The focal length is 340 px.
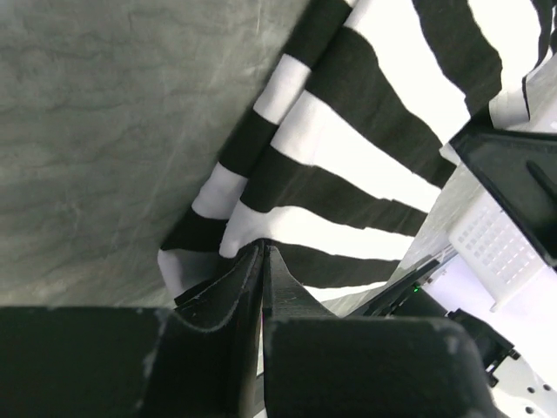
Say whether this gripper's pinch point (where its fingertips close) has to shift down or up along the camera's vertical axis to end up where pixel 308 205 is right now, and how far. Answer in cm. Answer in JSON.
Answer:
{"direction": "up", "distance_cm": 2.0}

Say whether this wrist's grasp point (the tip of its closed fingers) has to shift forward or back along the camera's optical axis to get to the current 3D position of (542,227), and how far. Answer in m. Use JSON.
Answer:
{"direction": "forward", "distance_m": 0.034}

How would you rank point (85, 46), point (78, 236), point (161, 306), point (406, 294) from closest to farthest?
1. point (85, 46)
2. point (78, 236)
3. point (161, 306)
4. point (406, 294)

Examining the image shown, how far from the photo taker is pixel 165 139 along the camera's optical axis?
9.4 centimetres

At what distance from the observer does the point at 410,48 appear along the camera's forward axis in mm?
121

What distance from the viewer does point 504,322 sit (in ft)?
2.264

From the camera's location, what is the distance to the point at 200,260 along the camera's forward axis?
0.128 meters

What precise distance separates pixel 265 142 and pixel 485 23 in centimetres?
10.4

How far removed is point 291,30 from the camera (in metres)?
0.098

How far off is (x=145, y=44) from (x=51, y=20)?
0.059 feet

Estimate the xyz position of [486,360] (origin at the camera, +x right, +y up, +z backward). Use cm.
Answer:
(25.6, -18.2, -41.1)

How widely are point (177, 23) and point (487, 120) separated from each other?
0.612ft

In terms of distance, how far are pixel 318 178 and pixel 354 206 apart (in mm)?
35

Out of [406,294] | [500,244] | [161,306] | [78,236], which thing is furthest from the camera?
[406,294]

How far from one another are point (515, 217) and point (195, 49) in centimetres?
18.6

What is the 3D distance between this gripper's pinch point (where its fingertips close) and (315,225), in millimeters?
27

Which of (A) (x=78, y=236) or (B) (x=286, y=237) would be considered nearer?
(A) (x=78, y=236)

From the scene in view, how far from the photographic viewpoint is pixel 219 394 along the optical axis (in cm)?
6.0

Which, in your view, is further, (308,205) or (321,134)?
(308,205)

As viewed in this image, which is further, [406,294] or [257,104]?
[406,294]

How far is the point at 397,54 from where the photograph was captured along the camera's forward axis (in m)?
0.118

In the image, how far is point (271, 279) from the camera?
3.99 inches

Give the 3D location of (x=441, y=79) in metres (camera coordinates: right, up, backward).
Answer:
(0.069, 0.056, -0.143)

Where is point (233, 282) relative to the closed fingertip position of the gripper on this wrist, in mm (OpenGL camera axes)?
(-7, -3, 50)

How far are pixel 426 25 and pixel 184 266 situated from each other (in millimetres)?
121

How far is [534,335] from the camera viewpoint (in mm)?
660

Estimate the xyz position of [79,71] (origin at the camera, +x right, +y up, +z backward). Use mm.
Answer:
(-41, 29, -70)
